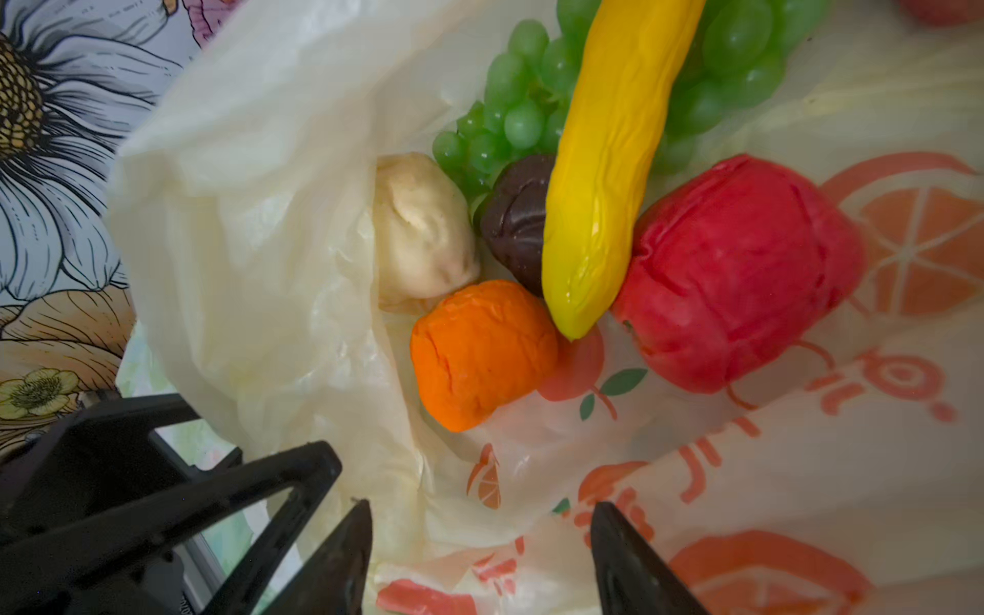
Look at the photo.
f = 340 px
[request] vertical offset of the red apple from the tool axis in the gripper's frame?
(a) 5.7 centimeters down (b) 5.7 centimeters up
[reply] (b)
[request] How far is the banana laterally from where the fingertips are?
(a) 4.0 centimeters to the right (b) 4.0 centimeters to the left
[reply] (a)
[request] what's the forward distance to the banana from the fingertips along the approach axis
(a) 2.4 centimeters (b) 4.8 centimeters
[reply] (b)
